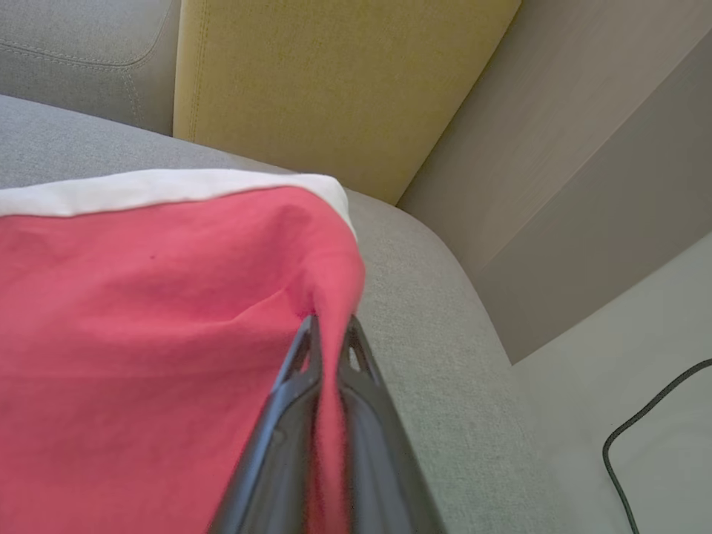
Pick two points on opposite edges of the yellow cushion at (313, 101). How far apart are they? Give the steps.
Real span ≈ 31.4 cm
Edge pixels: (175, 101), (461, 101)
Apparent span = 461 - 175 = 286 px
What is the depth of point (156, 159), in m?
0.266
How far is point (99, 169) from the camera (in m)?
0.230
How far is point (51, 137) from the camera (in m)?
0.234
